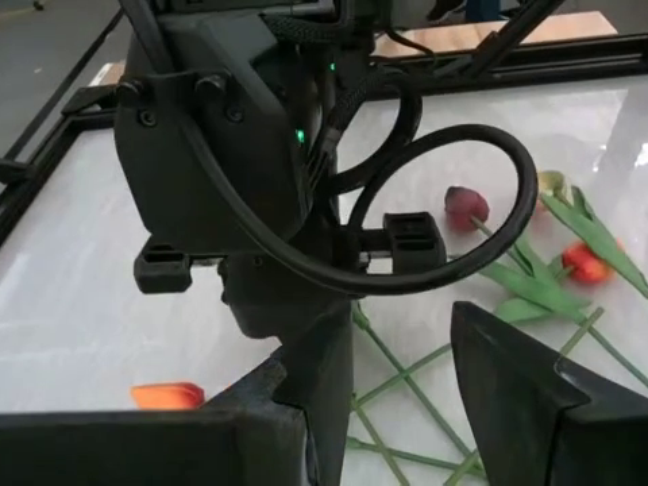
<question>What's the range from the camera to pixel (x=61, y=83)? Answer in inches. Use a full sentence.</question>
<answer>The estimated depth of pixel (x=61, y=83) from the camera is 104.0 inches.</answer>
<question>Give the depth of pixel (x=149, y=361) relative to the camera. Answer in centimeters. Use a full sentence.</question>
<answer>Measured from the camera, pixel (x=149, y=361) is 34.3 centimeters away.</answer>
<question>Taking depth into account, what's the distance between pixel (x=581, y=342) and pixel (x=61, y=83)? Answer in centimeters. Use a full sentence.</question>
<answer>A string stretched from pixel (x=581, y=342) to pixel (x=61, y=83) would measure 305.4 centimeters.</answer>
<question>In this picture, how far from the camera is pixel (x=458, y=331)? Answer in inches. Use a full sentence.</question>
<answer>Pixel (x=458, y=331) sits 3.7 inches from the camera.</answer>
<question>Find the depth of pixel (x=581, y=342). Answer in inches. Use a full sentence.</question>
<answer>Seen from the camera, pixel (x=581, y=342) lies at a depth of 11.4 inches.</answer>
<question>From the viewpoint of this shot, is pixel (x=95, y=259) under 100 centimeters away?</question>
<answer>yes</answer>
